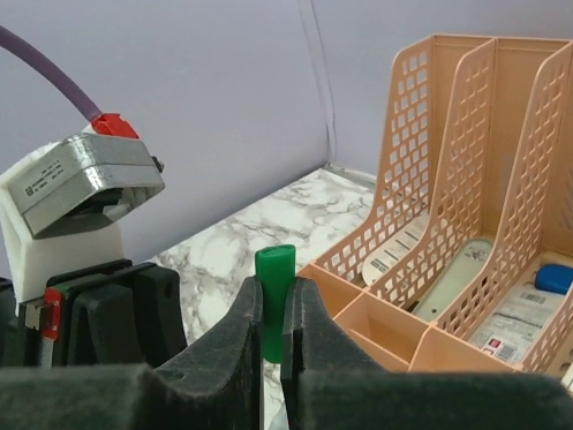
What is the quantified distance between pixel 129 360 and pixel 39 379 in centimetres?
16.3

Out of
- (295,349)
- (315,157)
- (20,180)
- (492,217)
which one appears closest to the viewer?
(295,349)

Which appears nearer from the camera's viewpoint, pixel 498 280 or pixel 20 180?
pixel 20 180

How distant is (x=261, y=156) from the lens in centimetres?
85.0

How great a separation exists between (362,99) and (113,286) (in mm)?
675

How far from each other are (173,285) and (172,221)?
0.589 m

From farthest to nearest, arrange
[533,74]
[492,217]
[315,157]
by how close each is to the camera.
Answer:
[315,157], [492,217], [533,74]

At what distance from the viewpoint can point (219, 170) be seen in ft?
2.657

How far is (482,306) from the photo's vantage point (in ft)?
1.606

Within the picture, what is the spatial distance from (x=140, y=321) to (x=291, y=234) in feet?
1.738

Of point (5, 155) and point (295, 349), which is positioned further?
point (5, 155)

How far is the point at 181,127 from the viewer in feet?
2.444

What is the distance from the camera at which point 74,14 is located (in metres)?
0.608

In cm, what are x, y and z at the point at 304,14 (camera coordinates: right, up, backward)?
(3.3, 34.7, -79.4)

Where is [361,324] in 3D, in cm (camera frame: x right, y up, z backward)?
(8.0, -11.7, -47.9)

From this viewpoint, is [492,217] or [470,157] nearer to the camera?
[470,157]

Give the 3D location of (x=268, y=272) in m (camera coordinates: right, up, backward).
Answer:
(-0.006, -0.018, -0.138)

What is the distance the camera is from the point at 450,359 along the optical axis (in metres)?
0.410

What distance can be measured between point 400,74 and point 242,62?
334 mm

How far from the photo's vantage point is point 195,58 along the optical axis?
719mm

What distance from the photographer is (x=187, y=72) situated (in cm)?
71.9

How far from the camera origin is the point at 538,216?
1.735 ft

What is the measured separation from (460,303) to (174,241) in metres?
0.523
